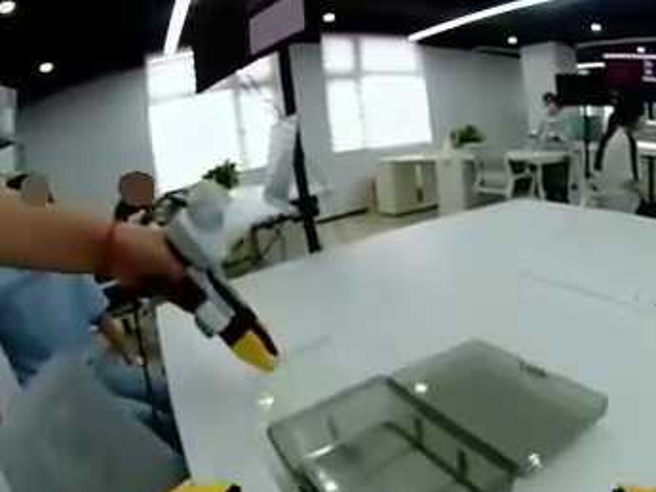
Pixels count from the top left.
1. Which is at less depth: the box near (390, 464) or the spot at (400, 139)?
the box near (390, 464)
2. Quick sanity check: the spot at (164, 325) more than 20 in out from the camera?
yes
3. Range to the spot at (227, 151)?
505.4 cm
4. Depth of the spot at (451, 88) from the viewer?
583.7 cm
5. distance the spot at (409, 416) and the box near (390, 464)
4.4 cm
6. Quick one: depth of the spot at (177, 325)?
69.9 cm
